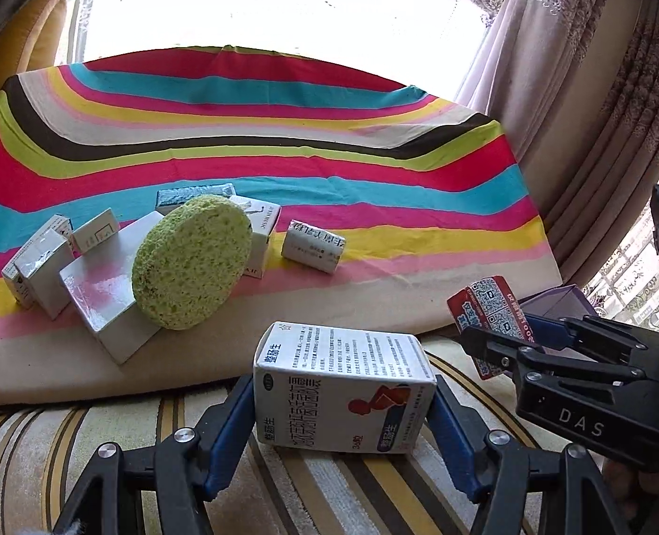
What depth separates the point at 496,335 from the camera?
13.0 centimetres

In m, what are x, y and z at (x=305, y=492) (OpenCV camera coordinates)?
(-0.010, 0.086, 0.087)

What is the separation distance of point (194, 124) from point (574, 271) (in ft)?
4.007

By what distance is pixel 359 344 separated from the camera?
0.111 meters

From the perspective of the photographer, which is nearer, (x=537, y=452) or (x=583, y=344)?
(x=537, y=452)

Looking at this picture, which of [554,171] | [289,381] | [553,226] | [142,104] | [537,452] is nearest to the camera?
[537,452]

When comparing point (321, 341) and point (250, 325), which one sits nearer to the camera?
point (321, 341)

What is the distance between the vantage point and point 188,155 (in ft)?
1.088

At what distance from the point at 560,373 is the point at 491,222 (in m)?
0.414

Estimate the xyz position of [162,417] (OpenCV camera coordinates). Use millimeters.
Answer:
(-90, 76, 119)

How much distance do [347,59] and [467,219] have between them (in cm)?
51.0

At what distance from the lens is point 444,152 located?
0.515 meters

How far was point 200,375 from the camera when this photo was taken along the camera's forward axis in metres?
0.150

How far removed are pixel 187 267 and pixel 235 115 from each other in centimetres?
48.4

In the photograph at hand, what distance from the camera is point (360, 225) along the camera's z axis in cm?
29.6

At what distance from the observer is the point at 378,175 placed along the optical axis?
42.0 cm

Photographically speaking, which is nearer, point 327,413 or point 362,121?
point 327,413

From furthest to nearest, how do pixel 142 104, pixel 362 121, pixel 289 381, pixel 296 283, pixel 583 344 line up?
pixel 362 121 → pixel 142 104 → pixel 296 283 → pixel 583 344 → pixel 289 381

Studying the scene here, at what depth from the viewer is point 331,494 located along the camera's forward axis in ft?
0.285

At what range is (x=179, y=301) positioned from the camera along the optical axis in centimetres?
13.9

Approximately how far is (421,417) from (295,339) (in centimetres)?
5.8

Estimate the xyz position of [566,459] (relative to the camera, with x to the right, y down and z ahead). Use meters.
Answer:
(0.067, 0.052, 0.047)
